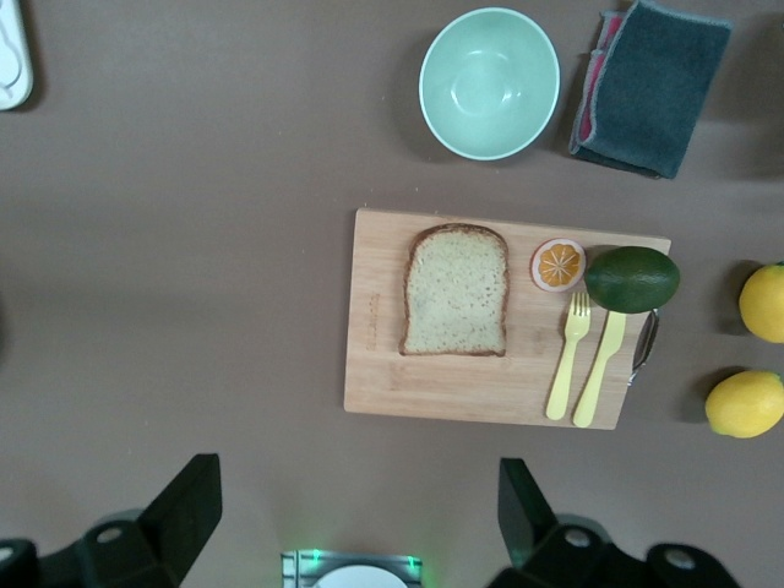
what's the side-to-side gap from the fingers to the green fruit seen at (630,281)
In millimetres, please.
right: 235 mm
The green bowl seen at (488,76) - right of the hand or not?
yes
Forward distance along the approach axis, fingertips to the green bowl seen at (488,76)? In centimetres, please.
30 cm
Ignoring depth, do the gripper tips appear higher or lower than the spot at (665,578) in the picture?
higher
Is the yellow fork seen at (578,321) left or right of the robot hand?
right
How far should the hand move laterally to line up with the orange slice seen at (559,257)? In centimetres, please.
right: 18 cm
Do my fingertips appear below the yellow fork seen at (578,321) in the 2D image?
yes
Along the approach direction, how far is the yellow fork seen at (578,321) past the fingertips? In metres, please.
0.35 m
